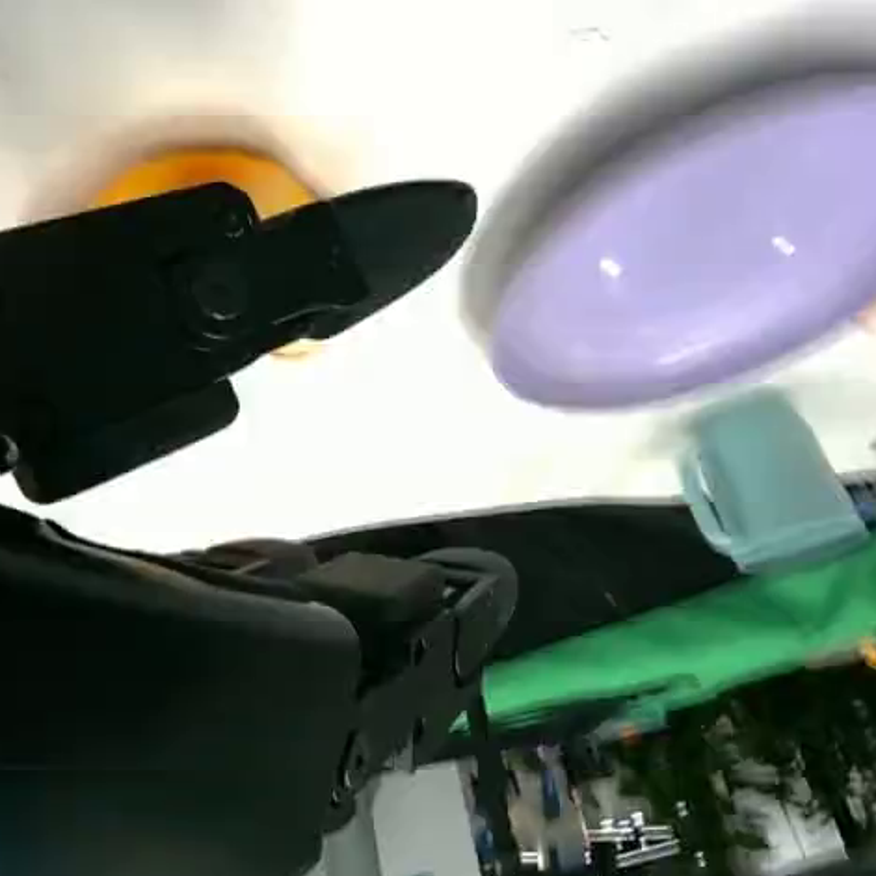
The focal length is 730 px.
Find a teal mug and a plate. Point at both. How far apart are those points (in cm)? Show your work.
Teal mug: at (765, 484), depth: about 44.9 cm
Plate: at (709, 257), depth: about 31.5 cm
Difference in the image plane: about 14.3 cm
Depth difference = 44.9 - 31.5 = 13.4 cm
Total distance = sqrt(difference in the image plane^2 + depth difference^2) = sqrt(14.3^2 + 13.4^2) = 19.6 cm
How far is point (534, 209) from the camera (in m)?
0.265
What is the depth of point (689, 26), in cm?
20.6
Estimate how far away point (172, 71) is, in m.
0.190
